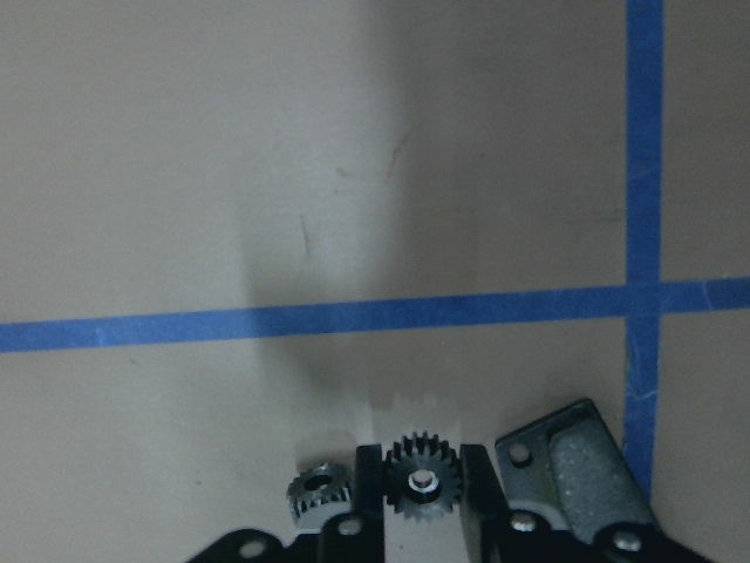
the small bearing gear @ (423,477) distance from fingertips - 0.011 meters
